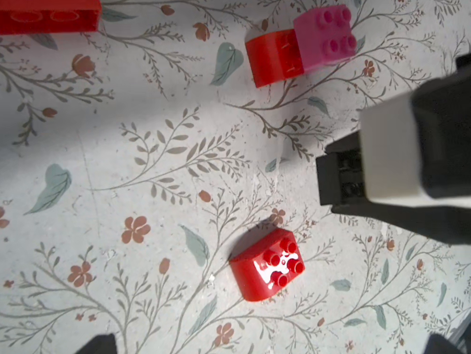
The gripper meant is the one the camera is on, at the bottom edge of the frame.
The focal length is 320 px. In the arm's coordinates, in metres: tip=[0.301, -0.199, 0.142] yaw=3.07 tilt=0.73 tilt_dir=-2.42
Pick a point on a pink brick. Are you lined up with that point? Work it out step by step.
Pink brick: at (328, 44)
Spot straight below the gripper: (159, 259)
Error right in the picture: about 0.084 m
Error up in the picture: about 0.124 m
Picture right, in the arm's axes = (cos(yaw), sin(yaw)) = (cos(3.07), sin(3.07)) = (-0.997, 0.072)
Picture up, in the arm's axes = (-sin(yaw), cos(yaw)) = (-0.072, -0.997)
Move = error right * picture right + error up * picture up = 0.084 * (-0.997, 0.072) + 0.124 * (-0.072, -0.997) = (-0.093, -0.118) m
New position = tip + move = (0.301, -0.199) + (-0.093, -0.118) = (0.208, -0.317) m
Distance to move = sqrt((-0.093)^2 + (-0.118)^2) = 0.150 m
Lined up (within 0.02 m)? 0.150 >= 0.02, so no
